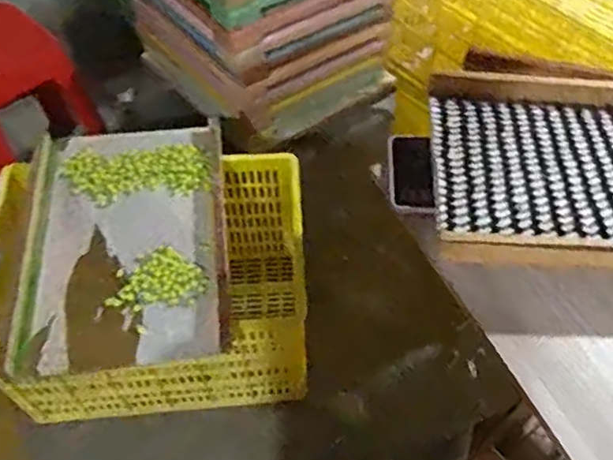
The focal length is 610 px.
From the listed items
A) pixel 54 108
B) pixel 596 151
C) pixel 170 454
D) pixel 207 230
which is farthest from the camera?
pixel 54 108

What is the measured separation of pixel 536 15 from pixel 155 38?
1.106 metres

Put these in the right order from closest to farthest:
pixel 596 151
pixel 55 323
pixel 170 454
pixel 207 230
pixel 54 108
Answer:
pixel 596 151, pixel 55 323, pixel 207 230, pixel 170 454, pixel 54 108

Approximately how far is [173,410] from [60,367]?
39.4cm

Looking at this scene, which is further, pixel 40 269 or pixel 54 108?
pixel 54 108

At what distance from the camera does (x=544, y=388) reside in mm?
757

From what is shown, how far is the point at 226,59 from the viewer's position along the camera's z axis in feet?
5.122

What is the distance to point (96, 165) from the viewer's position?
4.433ft

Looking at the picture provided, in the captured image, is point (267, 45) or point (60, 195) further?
point (267, 45)

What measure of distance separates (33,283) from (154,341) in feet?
0.860

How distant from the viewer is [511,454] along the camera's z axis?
1292 mm

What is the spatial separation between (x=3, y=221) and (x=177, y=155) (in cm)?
35.4

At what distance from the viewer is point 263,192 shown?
1486mm

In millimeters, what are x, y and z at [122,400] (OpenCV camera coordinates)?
(-395, 371, 1389)

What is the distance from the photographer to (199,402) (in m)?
1.414

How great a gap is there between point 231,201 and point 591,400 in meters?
0.986

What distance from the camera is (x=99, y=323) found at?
1.161m

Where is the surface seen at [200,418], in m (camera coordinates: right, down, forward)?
(-0.240, 0.436, 1.453)

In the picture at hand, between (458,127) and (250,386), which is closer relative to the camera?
(458,127)

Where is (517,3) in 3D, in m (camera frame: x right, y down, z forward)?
(0.429, -0.461, 1.209)

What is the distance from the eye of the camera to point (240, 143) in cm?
172.6

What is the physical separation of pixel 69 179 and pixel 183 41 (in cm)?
62.1

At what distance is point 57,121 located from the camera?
5.990ft
